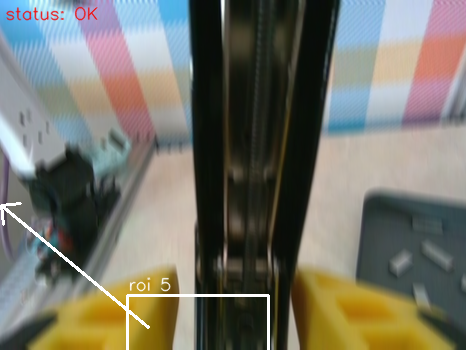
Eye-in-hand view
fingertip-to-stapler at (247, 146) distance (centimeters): 5.0
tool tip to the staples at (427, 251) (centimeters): 37.6
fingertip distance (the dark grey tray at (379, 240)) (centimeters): 37.3
